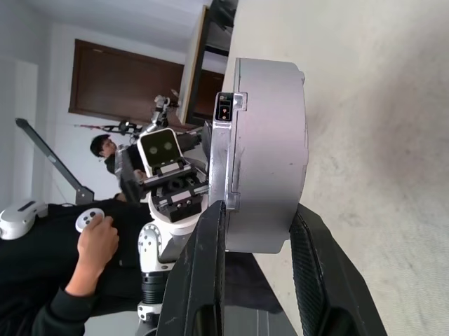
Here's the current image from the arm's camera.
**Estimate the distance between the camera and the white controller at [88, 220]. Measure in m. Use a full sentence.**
The white controller at [88, 220] is at a depth of 0.668 m.

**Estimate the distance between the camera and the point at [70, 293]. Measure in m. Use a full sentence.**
The point at [70, 293] is at a depth of 0.611 m.

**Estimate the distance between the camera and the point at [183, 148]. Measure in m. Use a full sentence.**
The point at [183, 148] is at a depth of 0.304 m.

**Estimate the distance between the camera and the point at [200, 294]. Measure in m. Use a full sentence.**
The point at [200, 294] is at a depth of 0.062 m.

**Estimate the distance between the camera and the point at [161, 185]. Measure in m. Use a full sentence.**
The point at [161, 185] is at a depth of 0.263 m.

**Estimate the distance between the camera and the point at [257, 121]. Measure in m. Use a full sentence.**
The point at [257, 121] is at a depth of 0.090 m.

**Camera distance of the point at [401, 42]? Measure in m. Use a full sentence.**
The range from the camera to the point at [401, 42] is 0.197 m.

